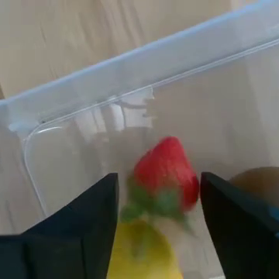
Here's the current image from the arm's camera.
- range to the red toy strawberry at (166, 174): 10.9 centimeters
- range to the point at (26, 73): 14.5 centimeters
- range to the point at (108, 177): 9.9 centimeters
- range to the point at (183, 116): 13.8 centimeters
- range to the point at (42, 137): 14.9 centimeters
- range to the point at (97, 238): 7.1 centimeters
